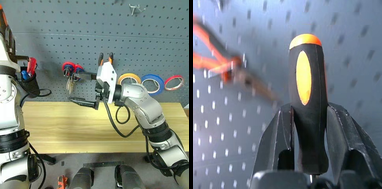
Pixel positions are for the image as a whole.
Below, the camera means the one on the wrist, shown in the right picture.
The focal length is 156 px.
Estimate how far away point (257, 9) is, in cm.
18.9
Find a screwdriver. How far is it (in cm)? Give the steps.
Position in the image: (306, 98)
Edges: (303, 34), (314, 177)
Span in the image = √((314 - 303)² + (177 - 34)²) = 143 px
True span ≈ 8.8 cm
Distance = focal length × true span / span in the image = 156 × 8.8 / 143 = 9.6 cm
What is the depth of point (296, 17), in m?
0.180
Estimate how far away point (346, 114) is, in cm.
7.9
